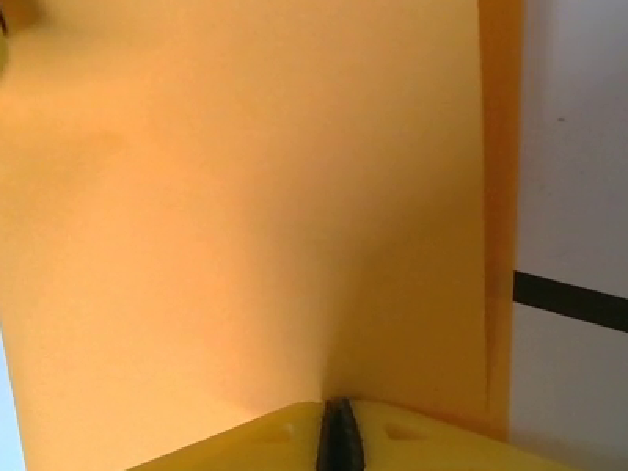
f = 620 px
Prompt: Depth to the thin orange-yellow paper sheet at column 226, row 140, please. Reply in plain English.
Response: From the look of it, the thin orange-yellow paper sheet is 8.6 centimetres from the camera.

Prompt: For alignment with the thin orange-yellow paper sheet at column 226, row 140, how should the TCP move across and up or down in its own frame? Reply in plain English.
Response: The in-plane displacement from the gripper axis to the thin orange-yellow paper sheet at column 226, row 140 amounts to 1.6 centimetres left and 4.1 centimetres up.

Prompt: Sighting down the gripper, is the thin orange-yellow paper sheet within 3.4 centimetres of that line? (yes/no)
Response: no

